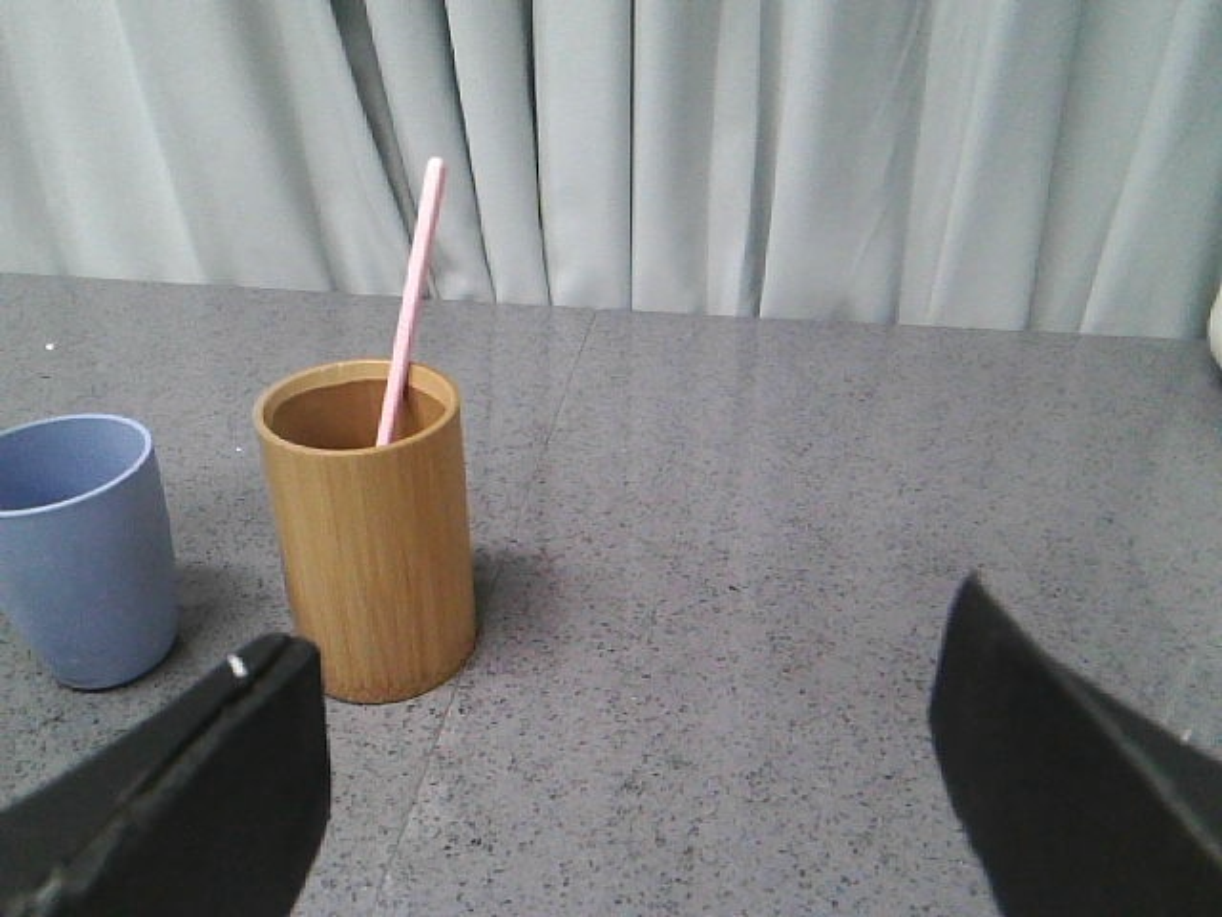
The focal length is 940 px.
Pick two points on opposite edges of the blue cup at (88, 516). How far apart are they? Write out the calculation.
Actual size ≈ 12.1 cm
Edge pixels: (88, 415), (88, 688)
Apparent size = 688 - 415 = 273 px
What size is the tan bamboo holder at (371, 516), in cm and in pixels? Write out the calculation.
Actual size ≈ 15.0 cm
Edge pixels: (347, 362), (411, 696)
Apparent size = sqrt((411 - 347)^2 + (696 - 362)^2) = 340 px
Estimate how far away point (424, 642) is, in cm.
40.9
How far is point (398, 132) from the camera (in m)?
0.750
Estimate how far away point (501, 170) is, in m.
0.759
